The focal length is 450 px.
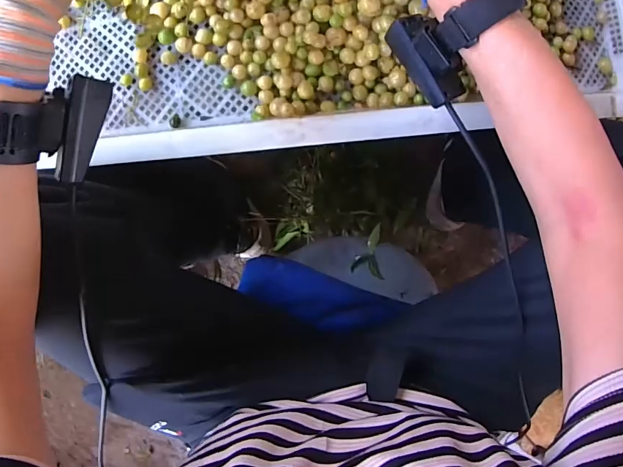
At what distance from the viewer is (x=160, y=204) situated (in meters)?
0.576

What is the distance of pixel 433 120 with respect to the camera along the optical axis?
1.321ft

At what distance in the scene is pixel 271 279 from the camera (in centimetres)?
56.0

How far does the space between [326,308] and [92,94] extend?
40.3 centimetres

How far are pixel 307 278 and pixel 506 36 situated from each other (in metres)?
0.385

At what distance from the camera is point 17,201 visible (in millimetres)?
220

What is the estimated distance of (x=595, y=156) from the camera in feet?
0.790

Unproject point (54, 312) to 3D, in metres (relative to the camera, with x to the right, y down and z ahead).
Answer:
(-0.195, 0.069, 0.308)

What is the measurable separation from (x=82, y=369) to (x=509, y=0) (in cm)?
42.2

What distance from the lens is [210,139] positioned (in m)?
0.387

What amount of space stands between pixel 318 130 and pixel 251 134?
0.194 feet

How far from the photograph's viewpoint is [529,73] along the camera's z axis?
0.813 feet

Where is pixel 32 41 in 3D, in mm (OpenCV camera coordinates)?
(-148, -101, 191)

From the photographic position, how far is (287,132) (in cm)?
38.9

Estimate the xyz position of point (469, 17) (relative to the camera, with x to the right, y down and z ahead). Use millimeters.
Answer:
(107, -130, 252)

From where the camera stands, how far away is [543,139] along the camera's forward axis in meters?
0.256
